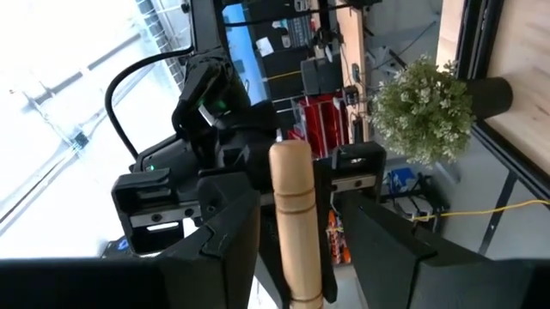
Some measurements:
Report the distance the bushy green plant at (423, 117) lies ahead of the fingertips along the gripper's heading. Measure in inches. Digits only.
13.7
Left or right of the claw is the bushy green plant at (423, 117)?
right
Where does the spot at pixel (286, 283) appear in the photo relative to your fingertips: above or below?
below
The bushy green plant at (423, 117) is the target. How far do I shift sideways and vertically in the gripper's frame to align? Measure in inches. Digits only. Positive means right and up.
(8.9, -1.5)
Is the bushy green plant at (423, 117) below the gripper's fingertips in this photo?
no
